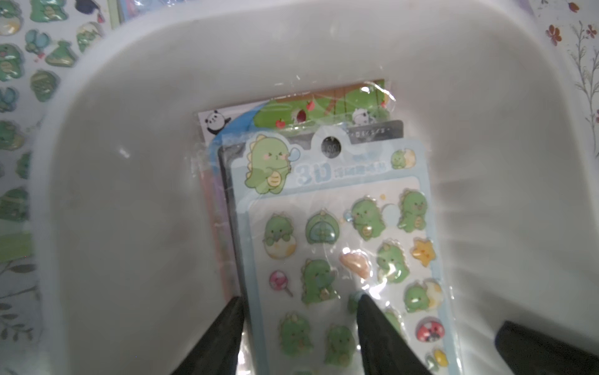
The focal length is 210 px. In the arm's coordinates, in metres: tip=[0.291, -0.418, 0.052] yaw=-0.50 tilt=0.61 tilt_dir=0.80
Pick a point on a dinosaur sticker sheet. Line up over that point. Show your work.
Dinosaur sticker sheet: at (336, 227)
Where the gripper would land: (299, 306)
Gap right in the image ≈ 0.012 m
Gap up in the image ≈ 0.034 m
Image right, in the arm's axes = (cos(yaw), sin(yaw)) = (cos(-0.50), sin(-0.50)) = (0.878, -0.479)
Image up, in the arm's axes = (-sin(yaw), cos(yaw)) = (0.479, 0.878)
Move = gap right × image right + gap up × image up = 0.012 × (0.878, -0.479) + 0.034 × (0.479, 0.878) = (0.027, 0.024) m
Target = tip + move = (0.291, -0.418) + (0.027, 0.024) = (0.318, -0.394) m
Length of the move = √(0.027² + 0.024²) = 0.036 m
Lined up before the move (within 0.02 m)? 0.036 ≥ 0.02, so no
